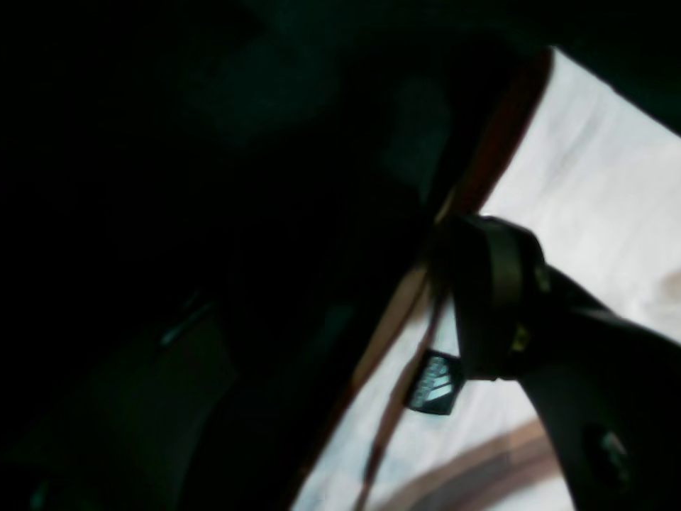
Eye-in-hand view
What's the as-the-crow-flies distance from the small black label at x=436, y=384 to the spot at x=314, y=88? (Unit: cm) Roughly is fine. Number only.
8
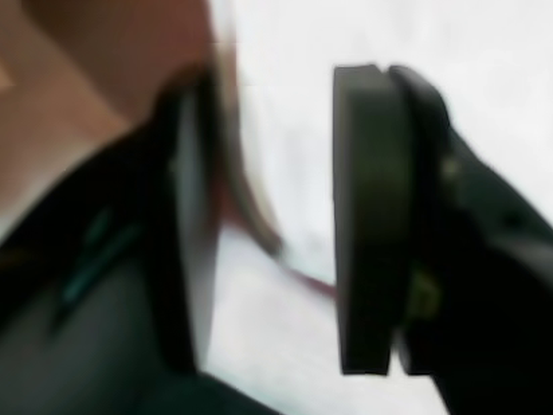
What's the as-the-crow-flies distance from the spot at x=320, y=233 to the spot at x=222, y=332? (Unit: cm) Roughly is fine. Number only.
3
